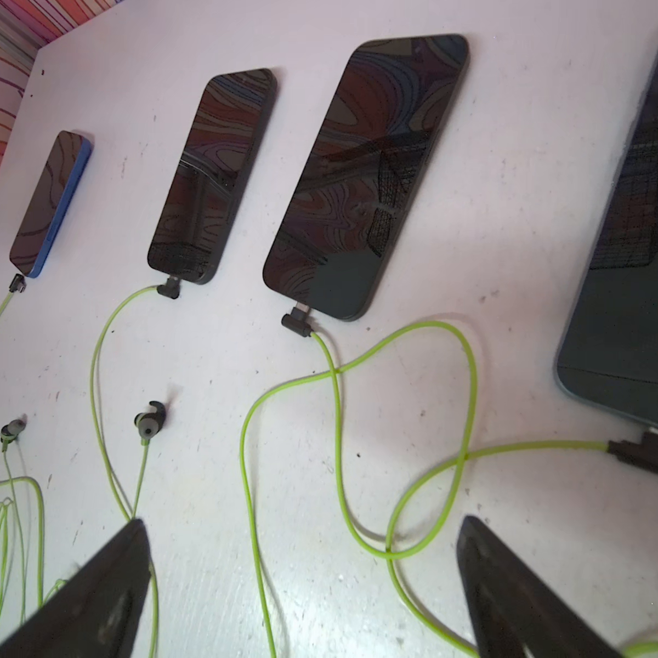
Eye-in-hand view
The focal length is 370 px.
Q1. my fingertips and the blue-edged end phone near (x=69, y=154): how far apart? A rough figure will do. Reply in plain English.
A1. Distance from the claw tips to the blue-edged end phone near (x=69, y=154) is estimated at 44 cm.

